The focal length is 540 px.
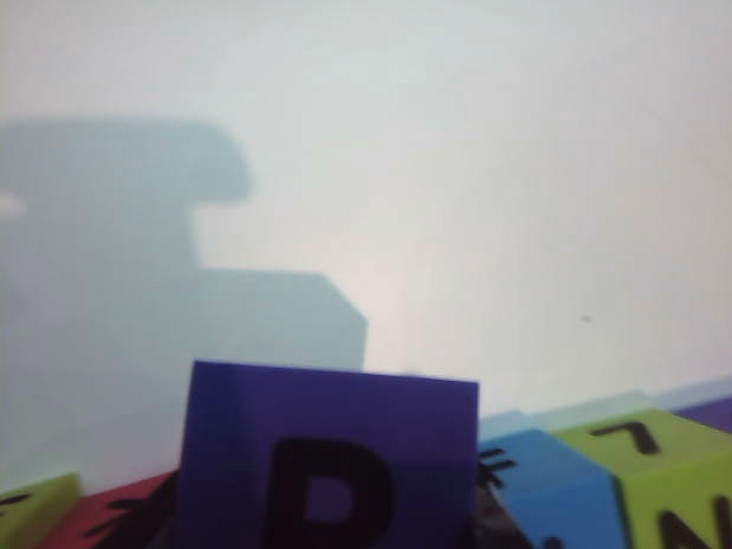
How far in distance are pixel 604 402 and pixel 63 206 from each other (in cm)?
21.5

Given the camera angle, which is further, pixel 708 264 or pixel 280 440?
pixel 708 264

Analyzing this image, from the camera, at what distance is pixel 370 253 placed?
20.3 cm

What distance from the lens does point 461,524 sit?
0.280ft

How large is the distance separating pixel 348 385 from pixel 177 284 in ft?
0.40

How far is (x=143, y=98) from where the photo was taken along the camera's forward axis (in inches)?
7.54

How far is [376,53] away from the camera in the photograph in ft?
0.67

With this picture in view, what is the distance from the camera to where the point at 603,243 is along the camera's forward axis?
0.22m

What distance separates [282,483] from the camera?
88mm

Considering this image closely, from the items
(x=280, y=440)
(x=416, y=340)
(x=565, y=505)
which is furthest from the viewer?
(x=416, y=340)

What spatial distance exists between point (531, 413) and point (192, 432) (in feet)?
0.51

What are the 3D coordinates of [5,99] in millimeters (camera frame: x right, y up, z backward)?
(-122, 59, -185)

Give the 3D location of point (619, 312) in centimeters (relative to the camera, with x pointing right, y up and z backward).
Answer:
(10.3, -1.6, -21.7)

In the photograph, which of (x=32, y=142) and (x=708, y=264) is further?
(x=708, y=264)

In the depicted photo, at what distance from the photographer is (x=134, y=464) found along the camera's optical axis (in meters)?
0.19

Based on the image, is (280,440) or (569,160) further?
(569,160)

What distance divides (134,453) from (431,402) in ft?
0.47

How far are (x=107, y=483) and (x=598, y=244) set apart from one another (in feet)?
0.67

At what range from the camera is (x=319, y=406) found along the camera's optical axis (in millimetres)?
91

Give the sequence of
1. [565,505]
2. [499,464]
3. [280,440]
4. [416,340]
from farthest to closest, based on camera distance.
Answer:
1. [416,340]
2. [499,464]
3. [565,505]
4. [280,440]

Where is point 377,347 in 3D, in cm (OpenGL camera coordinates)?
(0.4, -2.8, -20.3)

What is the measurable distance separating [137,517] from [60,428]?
128mm

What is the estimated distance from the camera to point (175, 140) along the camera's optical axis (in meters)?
0.19
